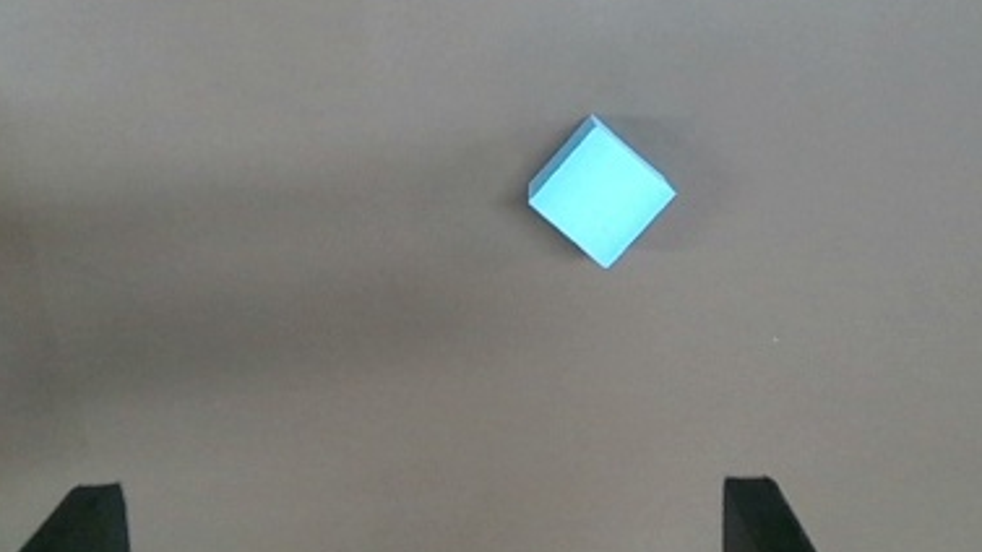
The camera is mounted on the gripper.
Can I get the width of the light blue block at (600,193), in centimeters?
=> 6.6 centimeters
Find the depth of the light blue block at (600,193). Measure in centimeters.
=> 57.2 centimeters
